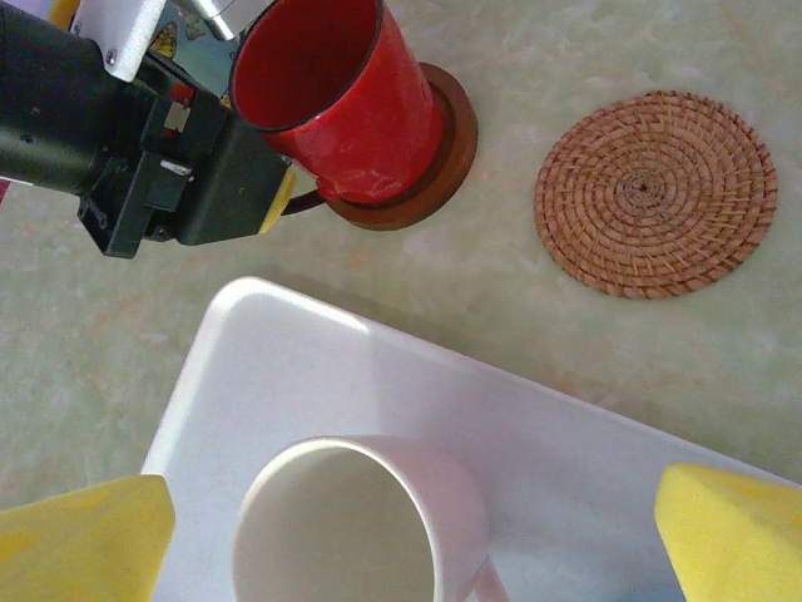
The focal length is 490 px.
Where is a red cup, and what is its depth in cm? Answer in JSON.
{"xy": [340, 102], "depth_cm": 20.5}
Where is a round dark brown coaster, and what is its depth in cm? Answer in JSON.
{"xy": [445, 143], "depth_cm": 28.1}
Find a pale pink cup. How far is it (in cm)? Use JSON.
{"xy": [365, 519], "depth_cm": 23.3}
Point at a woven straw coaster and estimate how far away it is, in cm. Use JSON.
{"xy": [652, 193], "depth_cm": 23.8}
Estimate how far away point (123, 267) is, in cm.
39.9
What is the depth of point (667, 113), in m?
0.243
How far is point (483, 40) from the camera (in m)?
0.303
